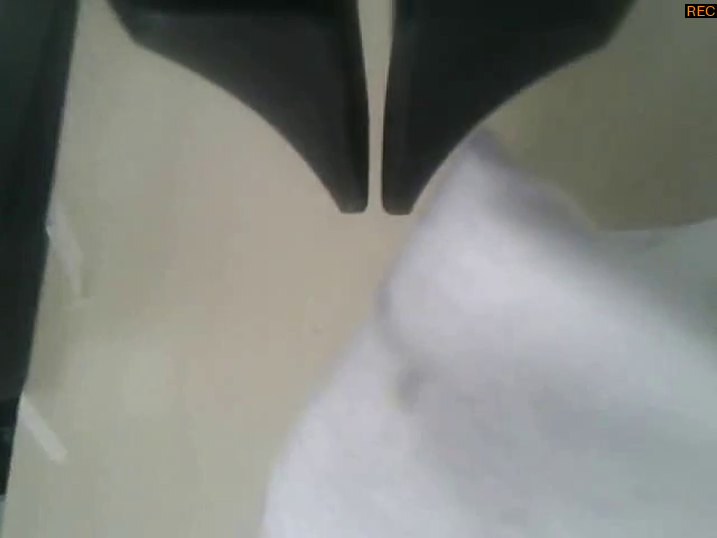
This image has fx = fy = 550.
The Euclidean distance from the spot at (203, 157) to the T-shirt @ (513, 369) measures 5 inches.
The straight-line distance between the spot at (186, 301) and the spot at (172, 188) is 2 inches.
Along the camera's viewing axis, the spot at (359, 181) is 4 inches out.
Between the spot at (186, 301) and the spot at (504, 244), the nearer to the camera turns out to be the spot at (504, 244).
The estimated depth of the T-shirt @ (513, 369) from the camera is 6 inches.
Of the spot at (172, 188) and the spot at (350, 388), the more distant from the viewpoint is the spot at (172, 188).
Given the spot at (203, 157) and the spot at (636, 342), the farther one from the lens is the spot at (203, 157).
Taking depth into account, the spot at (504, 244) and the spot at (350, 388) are 3 inches apart.
